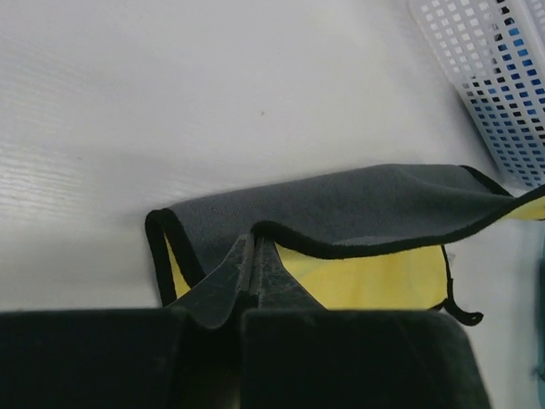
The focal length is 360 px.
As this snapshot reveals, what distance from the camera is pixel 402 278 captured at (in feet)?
1.04

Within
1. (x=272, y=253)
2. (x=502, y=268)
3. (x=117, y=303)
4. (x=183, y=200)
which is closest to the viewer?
(x=272, y=253)

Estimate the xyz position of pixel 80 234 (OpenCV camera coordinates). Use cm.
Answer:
(-10.7, 1.7, 20.1)

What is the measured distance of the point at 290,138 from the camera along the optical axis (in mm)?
283

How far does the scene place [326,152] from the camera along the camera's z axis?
0.30m

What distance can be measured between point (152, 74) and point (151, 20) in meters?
0.04

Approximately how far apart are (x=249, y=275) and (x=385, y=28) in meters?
0.34

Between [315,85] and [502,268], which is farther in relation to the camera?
[502,268]

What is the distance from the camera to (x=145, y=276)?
0.717 feet

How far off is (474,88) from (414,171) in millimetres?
128

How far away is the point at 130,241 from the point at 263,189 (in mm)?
98

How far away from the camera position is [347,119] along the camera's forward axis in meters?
0.32

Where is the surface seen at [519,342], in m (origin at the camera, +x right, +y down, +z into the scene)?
(0.316, 0.177, 0.460)

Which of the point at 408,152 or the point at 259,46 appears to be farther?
the point at 408,152

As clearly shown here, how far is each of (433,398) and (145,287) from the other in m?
0.21

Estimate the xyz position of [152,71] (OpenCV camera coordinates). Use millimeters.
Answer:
(-76, -84, 228)

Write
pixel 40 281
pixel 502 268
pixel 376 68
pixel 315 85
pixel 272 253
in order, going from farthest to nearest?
pixel 502 268, pixel 376 68, pixel 315 85, pixel 40 281, pixel 272 253

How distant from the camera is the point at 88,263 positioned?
0.20 m

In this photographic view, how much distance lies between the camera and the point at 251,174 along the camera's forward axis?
0.26m

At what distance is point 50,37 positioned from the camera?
0.20 metres

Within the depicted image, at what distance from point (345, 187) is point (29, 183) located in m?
0.21

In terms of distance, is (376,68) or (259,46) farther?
(376,68)

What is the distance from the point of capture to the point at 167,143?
0.755ft
